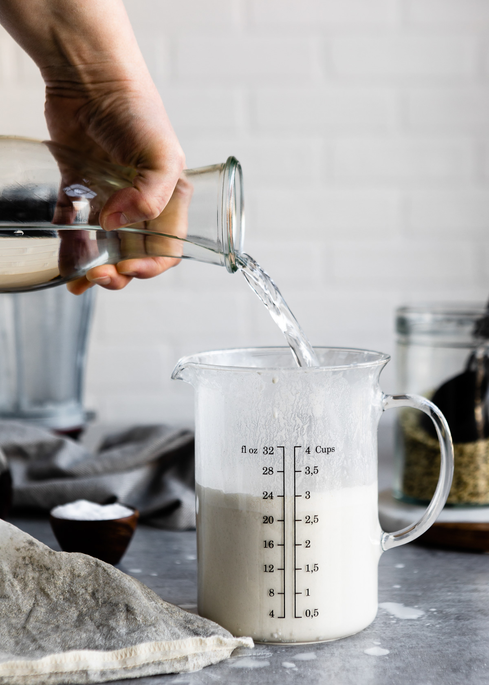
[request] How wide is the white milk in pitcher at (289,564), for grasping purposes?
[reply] roughly 4.1 in
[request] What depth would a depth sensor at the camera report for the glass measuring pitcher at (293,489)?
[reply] roughly 25.5 in
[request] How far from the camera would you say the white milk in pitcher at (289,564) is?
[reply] roughly 25.6 in
